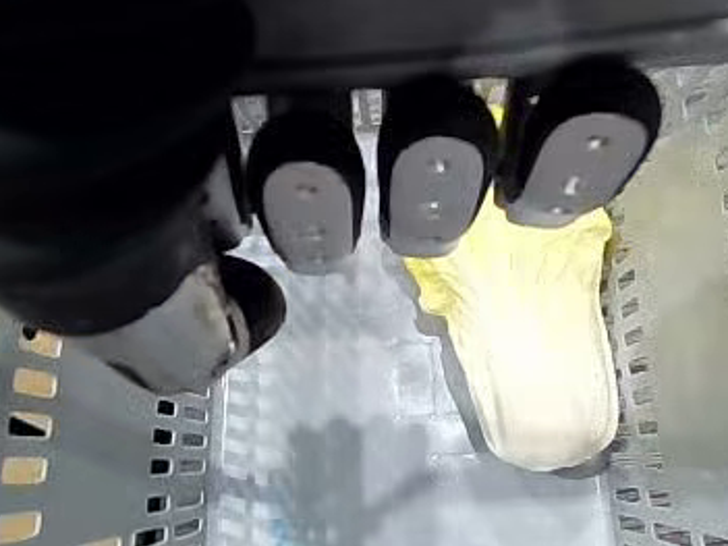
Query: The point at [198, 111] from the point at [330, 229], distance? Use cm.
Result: 3.7 centimetres.
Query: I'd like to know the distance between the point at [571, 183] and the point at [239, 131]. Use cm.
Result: 4.7 centimetres.
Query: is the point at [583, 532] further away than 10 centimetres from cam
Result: Yes.
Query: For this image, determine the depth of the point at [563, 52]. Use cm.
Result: 7.2 centimetres.
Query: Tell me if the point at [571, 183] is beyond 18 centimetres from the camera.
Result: No.
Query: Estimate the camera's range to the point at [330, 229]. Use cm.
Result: 9.3 centimetres.
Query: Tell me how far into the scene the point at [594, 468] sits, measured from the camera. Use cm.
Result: 29.3 centimetres.
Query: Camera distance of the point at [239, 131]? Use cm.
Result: 8.6 centimetres.
